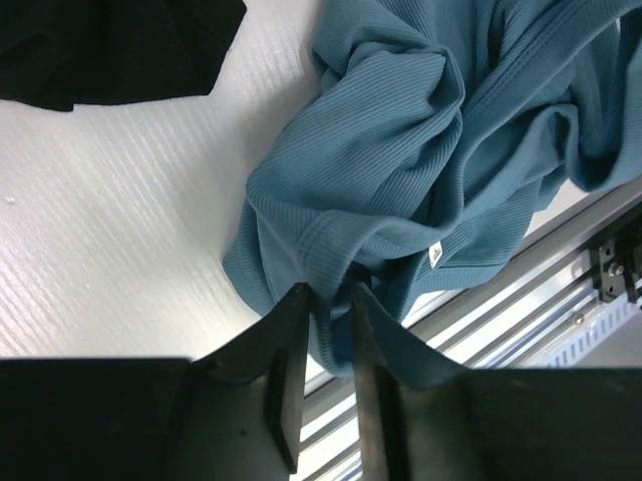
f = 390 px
> Tell me the distance between the camera and point (474, 275). Report lengths in inches. Roughly is fine.
9 in
> How far is point (274, 53) from me, looking through this camera, in inches? Roughly is fine.
7 in
> What distance is point (28, 180) from the camera at, in inches? Roughly is fine.
6 in
